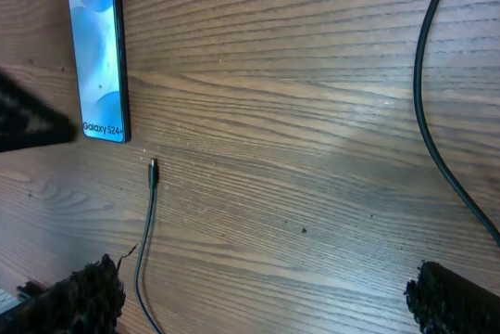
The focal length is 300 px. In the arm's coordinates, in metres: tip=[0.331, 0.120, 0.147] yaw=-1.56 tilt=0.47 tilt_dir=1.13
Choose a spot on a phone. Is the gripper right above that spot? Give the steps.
Phone: pixel (95, 14)
Spot straight below the gripper: (357, 169)
Offset right in the picture ≈ -0.274 m
Offset up in the picture ≈ 0.137 m
Picture right, in the arm's axes = (cos(yaw), sin(yaw)) = (cos(-1.56), sin(-1.56)) = (0.011, -1.000)
Picture up, in the arm's axes = (-sin(yaw), cos(yaw)) = (1.000, 0.011)
Move = offset right * picture right + offset up * picture up = -0.274 * (0.011, -1.000) + 0.137 * (1.000, 0.011) = (0.134, 0.276) m
Target = tip + move = (0.331, 0.120) + (0.134, 0.276) = (0.465, 0.396) m
Length of the move = sqrt(0.134^2 + 0.276^2) = 0.307 m
Lined up (within 0.02 m)? 0.307 >= 0.02, so no
